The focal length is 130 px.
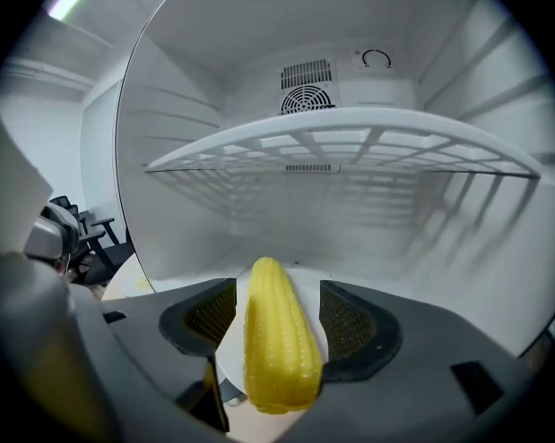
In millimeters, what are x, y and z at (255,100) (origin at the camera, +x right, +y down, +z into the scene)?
(-41, -223, 195)

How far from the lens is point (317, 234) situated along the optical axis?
0.223m

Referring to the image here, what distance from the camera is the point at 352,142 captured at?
0.203 feet

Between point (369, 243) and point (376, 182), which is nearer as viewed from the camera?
point (376, 182)

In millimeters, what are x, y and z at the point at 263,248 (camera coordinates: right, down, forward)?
(-28, 53, 260)

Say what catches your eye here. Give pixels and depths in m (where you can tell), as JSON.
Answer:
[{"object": "white wire shelf", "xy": [345, 137]}, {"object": "round fan vent", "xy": [307, 99], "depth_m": 0.158}]

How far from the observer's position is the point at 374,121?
35mm

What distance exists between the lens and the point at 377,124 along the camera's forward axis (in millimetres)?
35

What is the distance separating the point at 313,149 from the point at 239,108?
0.740 feet

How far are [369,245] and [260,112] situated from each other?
0.953ft

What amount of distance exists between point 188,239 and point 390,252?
1.087 feet

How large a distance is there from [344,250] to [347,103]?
0.224m

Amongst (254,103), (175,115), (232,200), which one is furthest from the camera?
(232,200)

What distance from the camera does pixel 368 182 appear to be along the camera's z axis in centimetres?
16.9

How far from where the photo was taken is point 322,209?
0.211 m

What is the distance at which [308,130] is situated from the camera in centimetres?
4.7

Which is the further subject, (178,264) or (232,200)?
(232,200)

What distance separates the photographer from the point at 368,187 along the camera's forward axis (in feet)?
0.558
